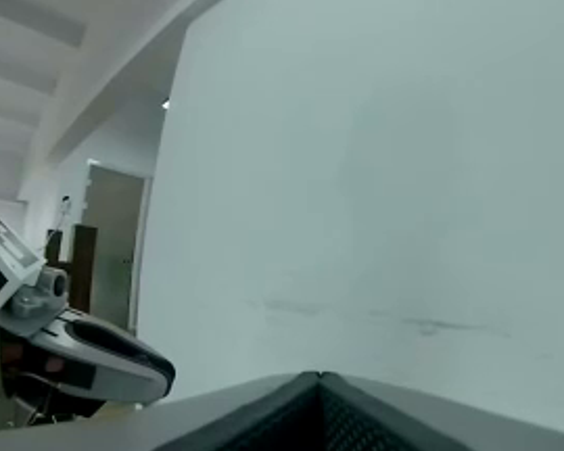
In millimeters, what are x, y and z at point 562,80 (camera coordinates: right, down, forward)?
(406, -218, 335)

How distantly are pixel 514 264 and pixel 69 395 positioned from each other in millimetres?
502

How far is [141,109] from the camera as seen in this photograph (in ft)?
14.19

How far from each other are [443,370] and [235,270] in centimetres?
49.2

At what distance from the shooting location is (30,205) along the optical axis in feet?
14.19

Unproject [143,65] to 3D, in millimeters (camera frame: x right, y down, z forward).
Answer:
(-757, -850, 1550)

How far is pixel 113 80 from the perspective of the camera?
5.564 ft

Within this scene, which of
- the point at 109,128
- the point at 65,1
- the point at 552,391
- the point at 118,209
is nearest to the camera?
the point at 552,391

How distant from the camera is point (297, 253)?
2.022ft

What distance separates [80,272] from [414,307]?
2165 millimetres

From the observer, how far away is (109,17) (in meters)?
2.28

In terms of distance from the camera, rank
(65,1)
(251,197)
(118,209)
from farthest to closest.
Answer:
(118,209) → (65,1) → (251,197)

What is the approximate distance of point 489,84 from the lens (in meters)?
0.41

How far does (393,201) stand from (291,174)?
0.24 meters

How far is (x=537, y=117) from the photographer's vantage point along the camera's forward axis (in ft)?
1.18

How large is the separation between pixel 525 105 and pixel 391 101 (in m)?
0.23

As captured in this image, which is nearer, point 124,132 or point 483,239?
point 483,239

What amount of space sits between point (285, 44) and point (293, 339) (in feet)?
2.33

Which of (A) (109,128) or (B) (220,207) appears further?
(A) (109,128)

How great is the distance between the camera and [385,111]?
53.5cm

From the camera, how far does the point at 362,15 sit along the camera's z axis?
23.91 inches

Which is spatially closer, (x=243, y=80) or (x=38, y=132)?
(x=243, y=80)

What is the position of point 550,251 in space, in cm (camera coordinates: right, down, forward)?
(35.0, 3.4, 32.9)
